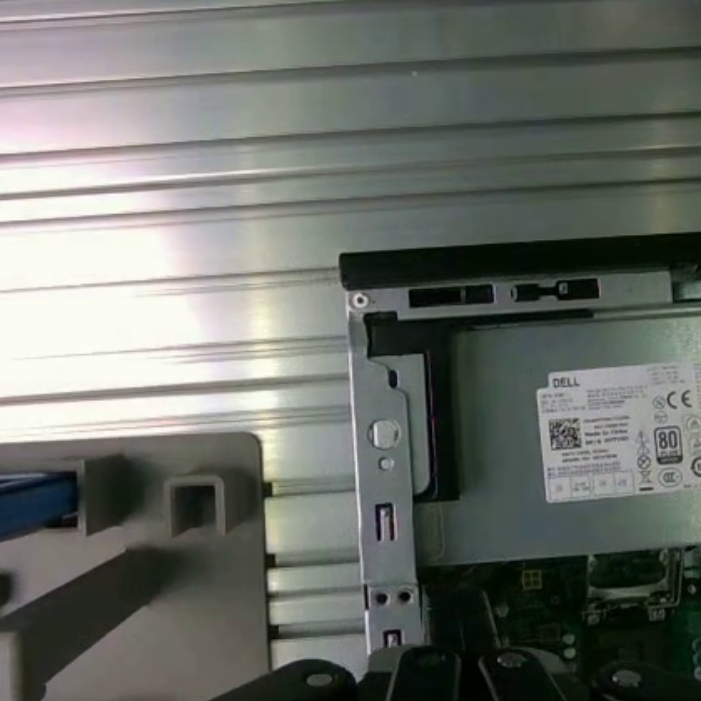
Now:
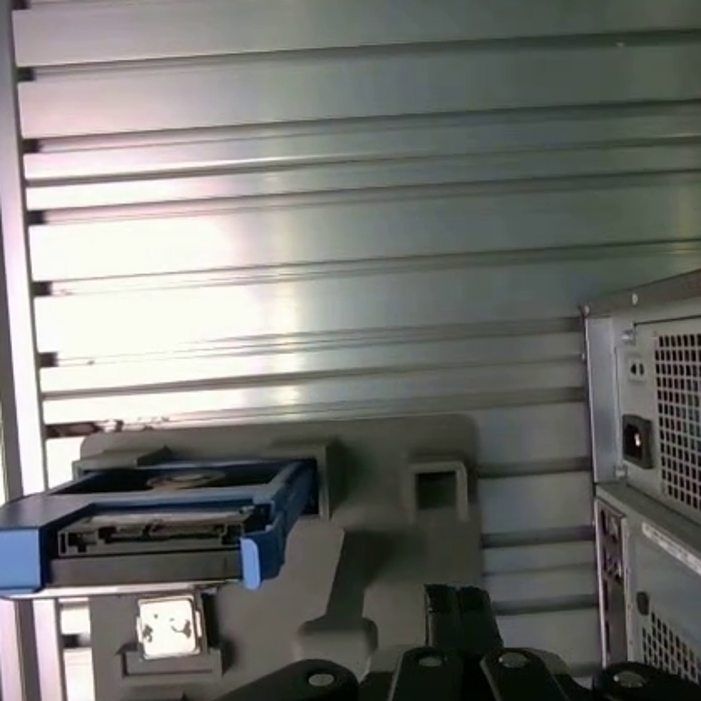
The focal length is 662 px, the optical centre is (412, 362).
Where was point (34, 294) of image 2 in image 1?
out of view
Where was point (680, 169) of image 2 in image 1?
[468, 190]
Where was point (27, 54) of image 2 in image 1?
out of view
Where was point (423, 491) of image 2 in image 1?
[197, 507]
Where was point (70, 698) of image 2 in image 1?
out of view
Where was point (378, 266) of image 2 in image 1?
[169, 286]
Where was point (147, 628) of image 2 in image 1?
out of view
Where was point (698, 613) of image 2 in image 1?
hidden
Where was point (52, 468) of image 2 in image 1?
out of view
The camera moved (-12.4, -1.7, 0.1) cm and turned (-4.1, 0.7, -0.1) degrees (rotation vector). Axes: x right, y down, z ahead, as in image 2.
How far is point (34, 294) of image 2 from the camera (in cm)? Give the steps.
Match in image 1: out of view, so can't triangulate
Estimated depth ≈ 36.8 cm
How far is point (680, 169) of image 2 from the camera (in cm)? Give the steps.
Match in image 1: (468, 190)
Lens distortion: small
Without the rotation = (468, 190) rotated by (4.1, -0.7, 0.1) degrees = (461, 139)
Disparity in x = 461 - 680 = -219 px
Pixels from centre = 461 - 412 = 49 px
Depth = (focal length * move right - pixels from centre * move ahead) / disparity = (662 * (-12.4) - 49 * 0.1) / (-219) = (-8208.8 - 4.9) / (-219) = -8213.7 / (-219) = 37.5 cm
